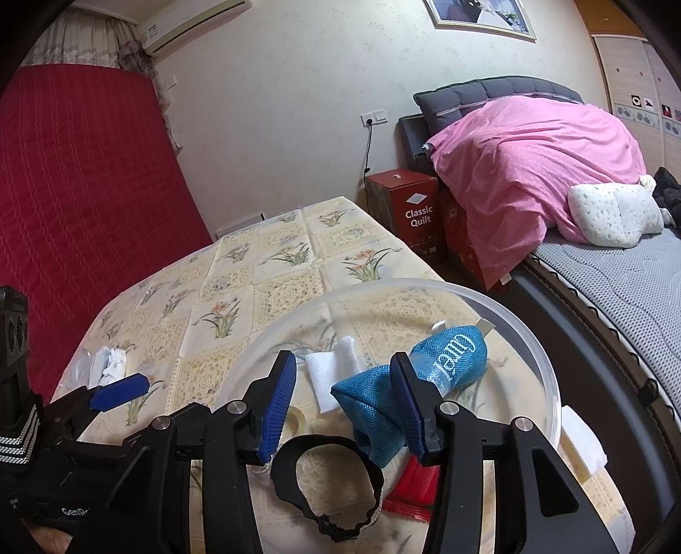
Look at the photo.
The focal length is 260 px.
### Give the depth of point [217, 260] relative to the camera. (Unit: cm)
47.1 cm

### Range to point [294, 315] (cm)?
27.6 cm

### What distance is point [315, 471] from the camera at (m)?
0.138 m

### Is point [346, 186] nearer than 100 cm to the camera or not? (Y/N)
N

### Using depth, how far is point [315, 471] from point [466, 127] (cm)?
160.2 cm

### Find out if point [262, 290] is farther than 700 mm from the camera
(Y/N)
N

